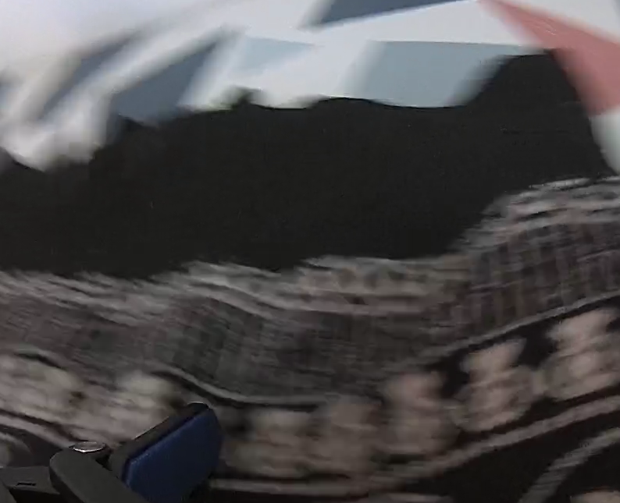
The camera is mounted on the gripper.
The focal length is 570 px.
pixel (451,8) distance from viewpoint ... 0.304 m
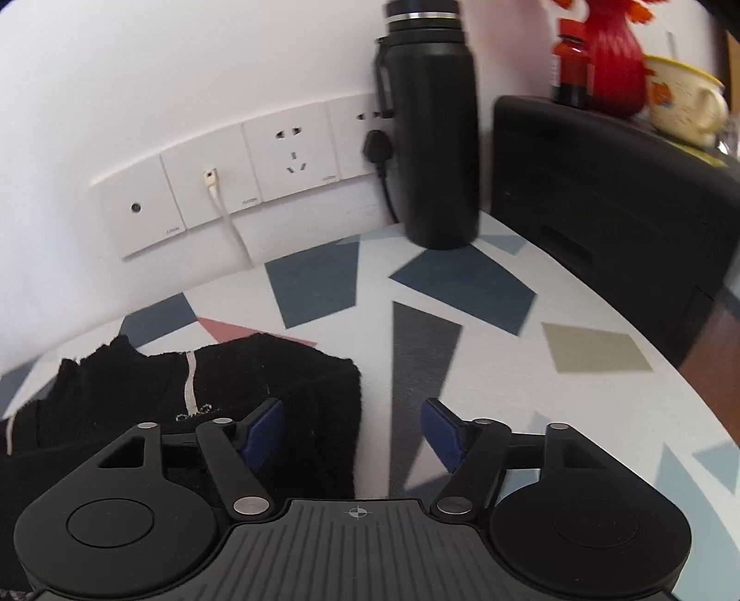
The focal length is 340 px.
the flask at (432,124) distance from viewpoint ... 0.256 m
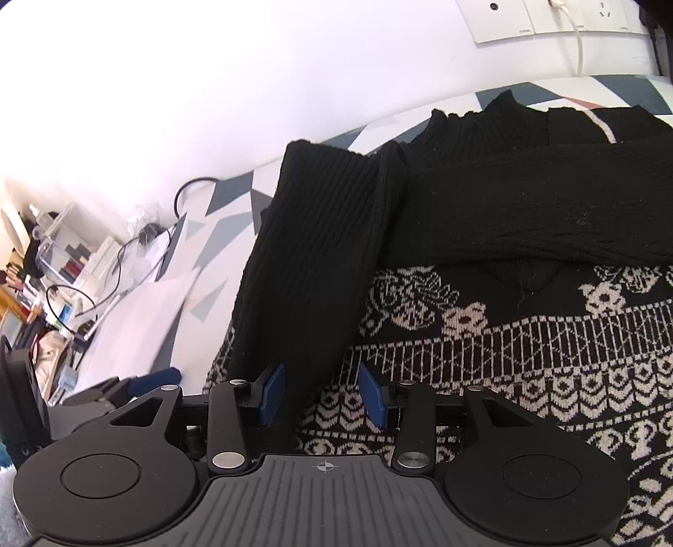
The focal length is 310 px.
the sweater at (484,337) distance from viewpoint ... 0.155 m
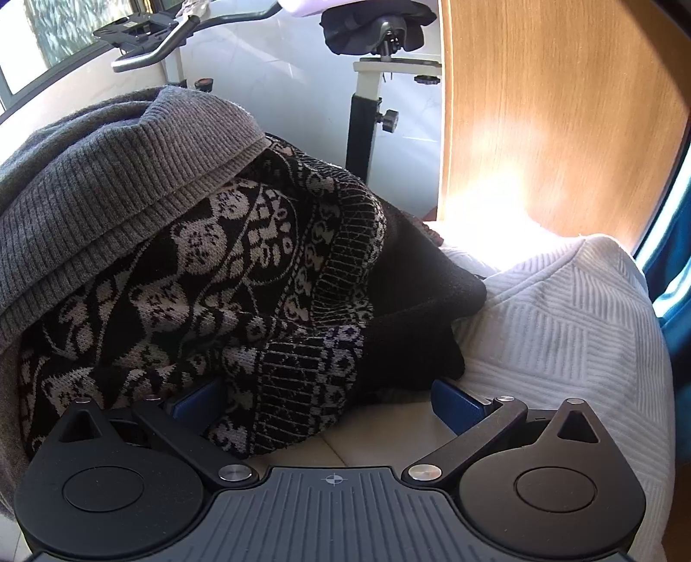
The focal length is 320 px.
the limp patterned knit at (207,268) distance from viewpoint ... 0.134 m
